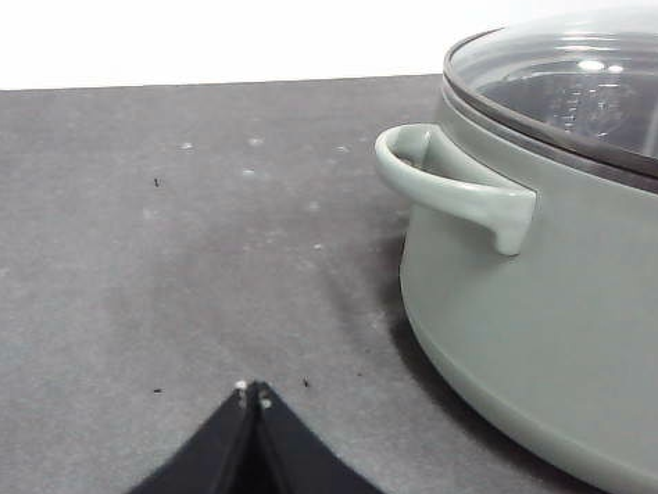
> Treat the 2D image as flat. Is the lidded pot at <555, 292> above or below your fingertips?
above
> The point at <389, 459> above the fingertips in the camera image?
no
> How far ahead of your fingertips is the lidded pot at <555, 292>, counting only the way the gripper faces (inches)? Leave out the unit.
3.3
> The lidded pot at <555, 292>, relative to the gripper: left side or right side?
right
